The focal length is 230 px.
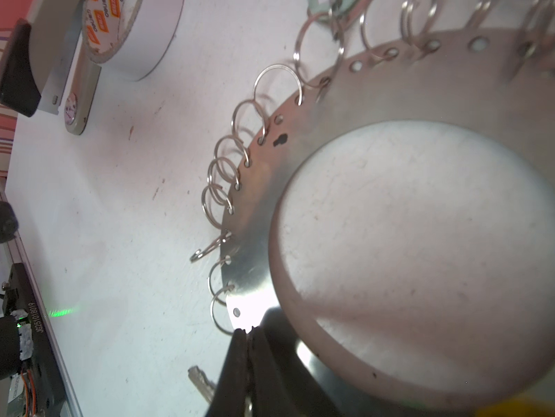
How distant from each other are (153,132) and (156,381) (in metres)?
0.157

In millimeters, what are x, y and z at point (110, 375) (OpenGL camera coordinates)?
(-135, -126, -170)

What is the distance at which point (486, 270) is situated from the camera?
0.079 m

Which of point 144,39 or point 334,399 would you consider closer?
point 334,399

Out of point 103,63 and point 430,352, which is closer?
point 430,352

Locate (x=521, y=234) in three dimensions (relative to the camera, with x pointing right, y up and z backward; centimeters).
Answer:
(6.7, -0.7, -7.6)

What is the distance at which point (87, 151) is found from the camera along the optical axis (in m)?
0.198

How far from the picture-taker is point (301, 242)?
104 millimetres

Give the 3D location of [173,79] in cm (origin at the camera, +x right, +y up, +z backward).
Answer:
(-6.9, 8.0, -14.5)

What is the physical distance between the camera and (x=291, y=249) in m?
0.106

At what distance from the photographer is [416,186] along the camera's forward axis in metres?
0.087

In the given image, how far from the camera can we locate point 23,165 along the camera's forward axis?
0.957ft

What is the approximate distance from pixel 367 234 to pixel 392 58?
0.059 m

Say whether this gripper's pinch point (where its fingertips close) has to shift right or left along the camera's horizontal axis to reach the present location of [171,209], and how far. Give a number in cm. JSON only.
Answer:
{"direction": "left", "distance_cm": 5.5}

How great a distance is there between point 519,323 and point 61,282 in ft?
1.089

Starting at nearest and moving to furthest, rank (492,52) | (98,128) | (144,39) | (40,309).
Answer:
(492,52) → (144,39) → (98,128) → (40,309)

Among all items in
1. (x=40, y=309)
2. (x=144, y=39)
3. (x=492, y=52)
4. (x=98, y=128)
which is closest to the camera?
(x=492, y=52)

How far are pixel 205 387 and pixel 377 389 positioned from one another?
0.090m

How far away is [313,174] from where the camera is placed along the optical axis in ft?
0.336

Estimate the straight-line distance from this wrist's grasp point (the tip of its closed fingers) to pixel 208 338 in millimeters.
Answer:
44

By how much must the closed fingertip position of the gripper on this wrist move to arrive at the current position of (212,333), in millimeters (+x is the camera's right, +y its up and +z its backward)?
(-22, -15, -32)

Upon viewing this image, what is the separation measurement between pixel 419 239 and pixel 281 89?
3.17 inches

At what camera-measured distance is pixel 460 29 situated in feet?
0.269

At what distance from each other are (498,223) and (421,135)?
3.3cm

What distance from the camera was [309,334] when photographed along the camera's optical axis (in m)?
0.101

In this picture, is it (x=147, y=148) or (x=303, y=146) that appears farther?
(x=147, y=148)

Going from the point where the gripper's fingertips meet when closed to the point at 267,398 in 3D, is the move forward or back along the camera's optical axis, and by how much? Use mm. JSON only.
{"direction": "back", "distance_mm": 33}
